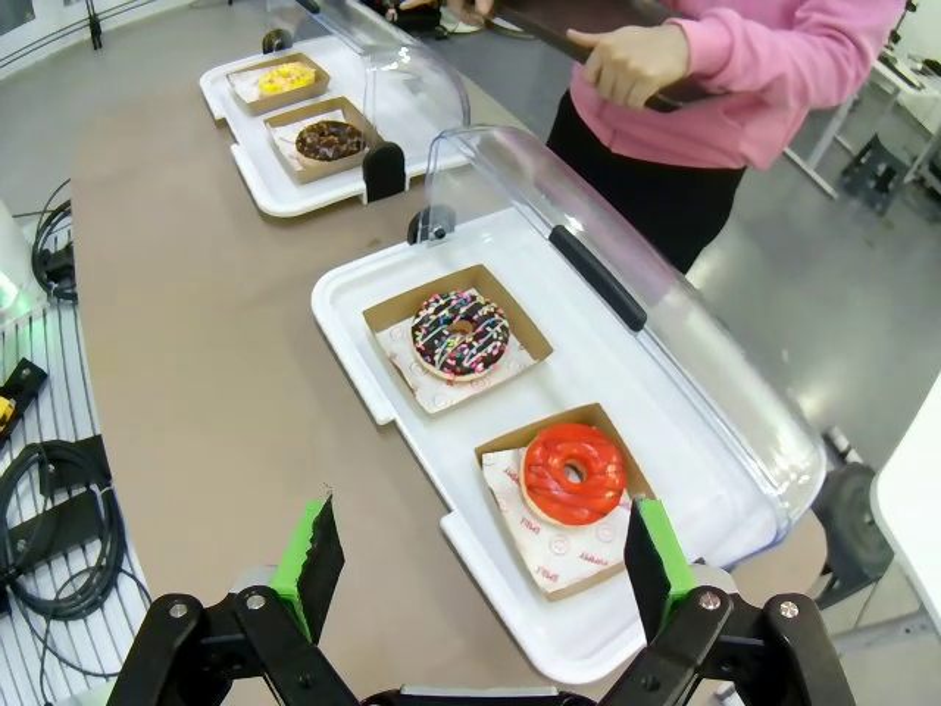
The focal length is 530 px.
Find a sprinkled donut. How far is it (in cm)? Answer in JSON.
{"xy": [459, 327], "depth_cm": 51.1}
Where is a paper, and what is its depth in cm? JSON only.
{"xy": [563, 558], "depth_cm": 42.4}
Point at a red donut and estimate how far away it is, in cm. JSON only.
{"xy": [574, 478], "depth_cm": 45.5}
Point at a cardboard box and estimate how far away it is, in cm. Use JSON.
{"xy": [309, 169], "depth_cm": 62.0}
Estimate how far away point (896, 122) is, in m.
3.019
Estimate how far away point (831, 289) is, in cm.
208.2
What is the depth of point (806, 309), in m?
1.974
